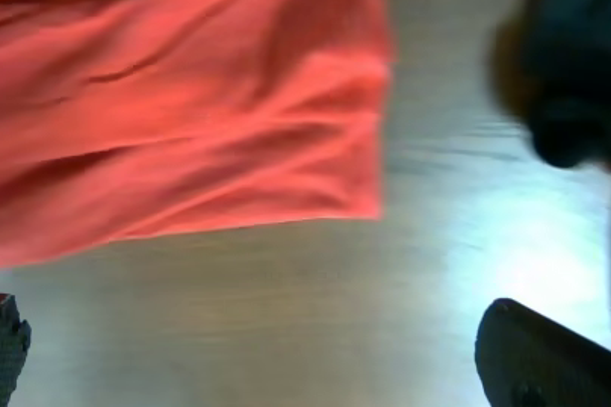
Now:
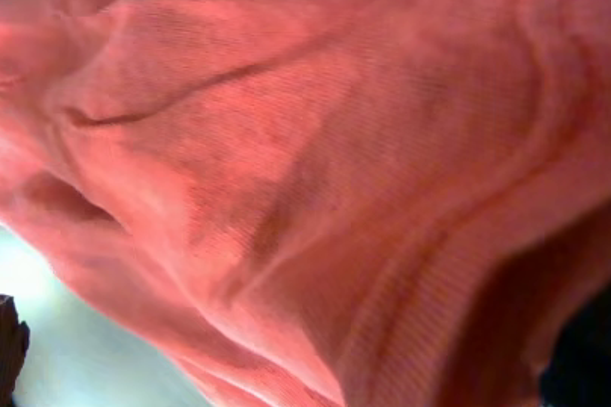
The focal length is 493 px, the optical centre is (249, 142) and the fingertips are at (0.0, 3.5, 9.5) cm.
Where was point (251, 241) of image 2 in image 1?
[258, 72]
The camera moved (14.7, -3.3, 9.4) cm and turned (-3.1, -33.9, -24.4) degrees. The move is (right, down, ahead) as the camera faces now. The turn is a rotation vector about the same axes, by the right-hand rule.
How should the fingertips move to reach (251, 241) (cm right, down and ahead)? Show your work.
In image 1: (258, 72)
Lens distortion: small
With the camera's turn undone = (258, 72) rotated by (3.1, 33.9, 24.4) degrees = (631, 110)
Parallax in x = 631 − 251 = 380 px
Pixels from centre = 631 − 249 = 382 px
Depth = (focal length × move right − pixels from centre × move ahead) ÷ parallax = (493 × 14.7 − 382 × 9.4) ÷ 380 = (7247.1 − 3590.8) ÷ 380 = 3656.3 ÷ 380 = 9.6 cm
Right of the camera = (x − centre x) × depth ÷ focal length = (251 − 249) × 9.6 ÷ 493 = 0.0 cm
Down from the camera = (y − centre y) × depth ÷ focal length = (241 − 142) × 9.6 ÷ 493 = 1.9 cm
Offset = (right, down, depth) − fingertips = (0.0, 1.9, 9.6) − (0.0, 3.5, 9.5) = (0.0, -1.6, 0.1) cm
Between the fingers? maybe
